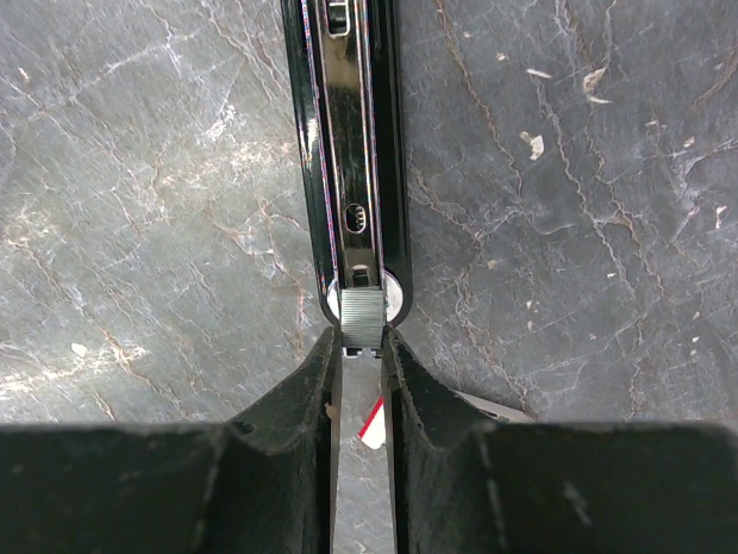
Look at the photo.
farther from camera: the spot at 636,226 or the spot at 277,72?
the spot at 636,226
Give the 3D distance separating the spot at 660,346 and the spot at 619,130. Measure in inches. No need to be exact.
approximately 4 inches
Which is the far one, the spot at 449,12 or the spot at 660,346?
the spot at 660,346
